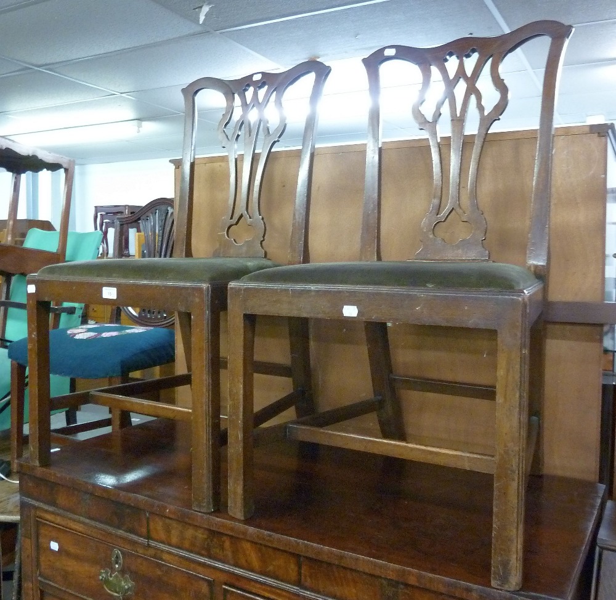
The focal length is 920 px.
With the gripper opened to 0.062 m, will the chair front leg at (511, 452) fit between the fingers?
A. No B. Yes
B
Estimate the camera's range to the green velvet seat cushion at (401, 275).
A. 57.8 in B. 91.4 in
A
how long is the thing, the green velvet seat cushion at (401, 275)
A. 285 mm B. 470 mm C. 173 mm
B
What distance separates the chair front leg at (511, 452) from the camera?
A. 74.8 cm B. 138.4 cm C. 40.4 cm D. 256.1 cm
B
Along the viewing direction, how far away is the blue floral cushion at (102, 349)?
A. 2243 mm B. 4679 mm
A
